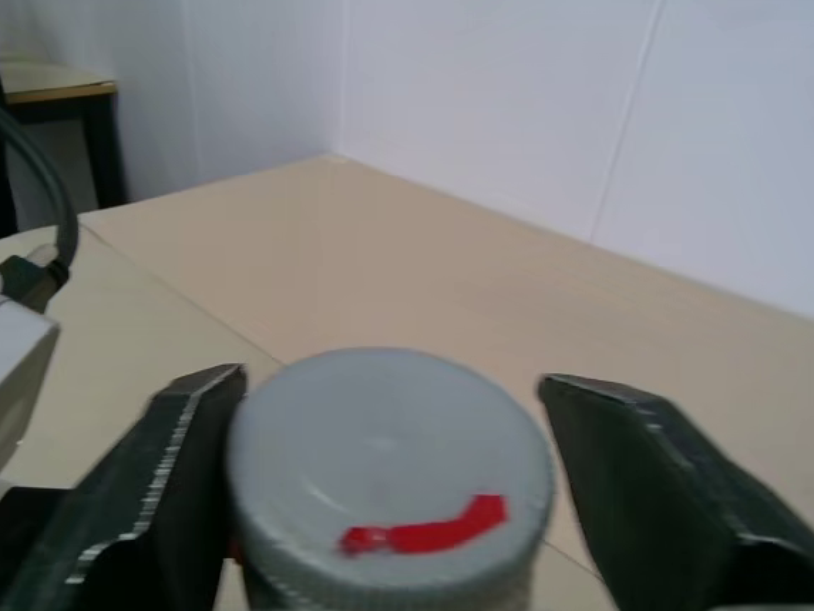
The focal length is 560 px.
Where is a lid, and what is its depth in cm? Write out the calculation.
Position in the image: (390, 479)
Opposite edges: (228, 452), (546, 528)
Size in the image = sqrt((546 - 228)^2 + (528 - 452)^2) = 327 px
Real size: about 4.2 cm
Depth = focal length * real size / size in the image = 560 * 4.2 / 327 = 7.2 cm
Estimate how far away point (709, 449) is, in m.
0.07
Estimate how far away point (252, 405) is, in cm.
8.4
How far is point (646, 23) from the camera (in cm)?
52.7
